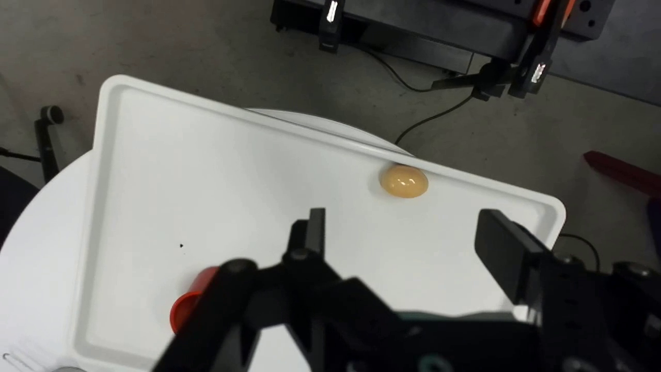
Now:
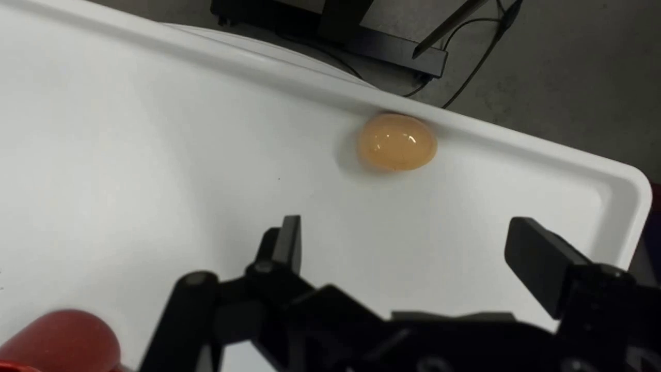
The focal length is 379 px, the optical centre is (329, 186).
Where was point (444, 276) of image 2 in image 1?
[434, 258]
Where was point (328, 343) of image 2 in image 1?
on the gripper
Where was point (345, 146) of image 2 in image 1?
[373, 181]
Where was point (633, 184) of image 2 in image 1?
[554, 208]
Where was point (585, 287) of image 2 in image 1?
on the gripper
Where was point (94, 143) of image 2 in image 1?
[229, 179]
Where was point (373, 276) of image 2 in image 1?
[389, 257]
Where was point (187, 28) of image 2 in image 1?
[281, 113]
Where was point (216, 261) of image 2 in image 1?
hidden
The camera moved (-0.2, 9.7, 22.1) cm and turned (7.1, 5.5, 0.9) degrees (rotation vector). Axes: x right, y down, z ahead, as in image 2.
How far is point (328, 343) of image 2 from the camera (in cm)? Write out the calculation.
Match in image 1: it moves with the camera, so can't triangulate
Estimated depth ≈ 8.6 cm
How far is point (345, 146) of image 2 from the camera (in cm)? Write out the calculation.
Match in image 1: (373, 181)
Lens distortion: small
With the camera's turn undone = (373, 181) rotated by (-7.1, -5.5, -0.9) degrees = (337, 228)
Shift in y = 228 − 146 = 82 px
Pixels from centre = 228 − 186 = 42 px
Depth = (focal length × move down − pixels from centre × move ahead) / shift = (379 × 9.7 − 42 × 22.1) / 82 = (3676.3 − 928.2) / 82 = 2748.1 / 82 = 33.5 cm
